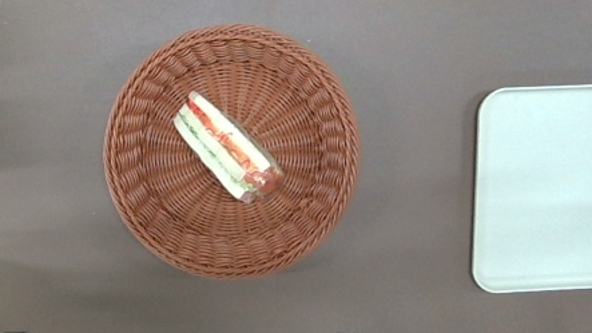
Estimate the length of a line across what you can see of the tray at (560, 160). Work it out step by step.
Actual size ≈ 25.7 cm
Edge pixels: (560, 86), (560, 288)
Size in the image = 288 - 86 = 202 px
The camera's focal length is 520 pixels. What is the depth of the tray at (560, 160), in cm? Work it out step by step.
Distance from the camera = focal length * actual size / size in the image = 520 * 25.7 / 202 = 66.2 cm
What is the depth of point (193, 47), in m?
0.566
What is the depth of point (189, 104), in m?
0.573
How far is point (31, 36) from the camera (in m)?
0.601
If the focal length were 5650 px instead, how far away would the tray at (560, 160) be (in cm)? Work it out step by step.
Distance from the camera = focal length * actual size / size in the image = 5650 * 25.7 / 202 = 718.8 cm
